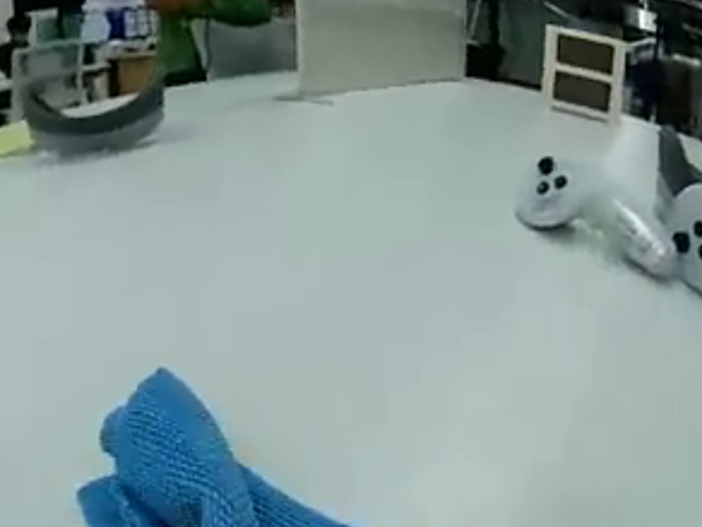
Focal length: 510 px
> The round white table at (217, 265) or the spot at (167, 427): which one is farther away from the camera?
The round white table at (217, 265)
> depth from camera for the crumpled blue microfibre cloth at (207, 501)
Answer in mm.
103 mm
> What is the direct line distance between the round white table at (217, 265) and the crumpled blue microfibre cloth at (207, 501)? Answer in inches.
6.9 in
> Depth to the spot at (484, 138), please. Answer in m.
0.616 m
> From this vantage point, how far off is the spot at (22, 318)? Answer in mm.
206 mm
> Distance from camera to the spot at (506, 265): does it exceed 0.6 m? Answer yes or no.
No
